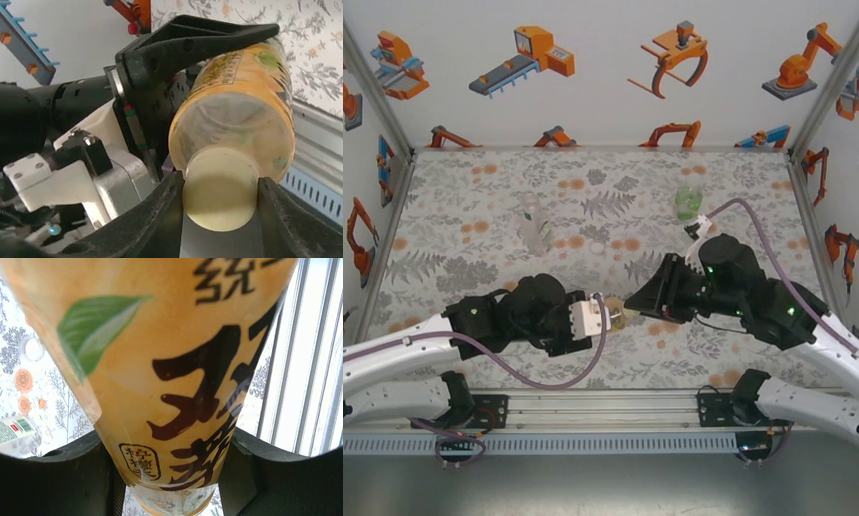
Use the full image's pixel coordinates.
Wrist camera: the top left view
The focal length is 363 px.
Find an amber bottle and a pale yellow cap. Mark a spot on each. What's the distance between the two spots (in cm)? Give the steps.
Amber bottle: pixel (236, 114), depth ≈ 16.8 cm
Pale yellow cap: pixel (220, 196), depth ≈ 13.8 cm
Offset in the image plane ≈ 3.4 cm
Depth offset = 16.8 − 13.8 = 3.0 cm
Distance = √(offset in the image plane² + depth offset²) = √(3.4² + 3.0²) = 4.5 cm
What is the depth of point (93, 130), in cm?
18.9
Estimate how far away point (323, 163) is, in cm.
45.7
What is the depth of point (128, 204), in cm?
17.2
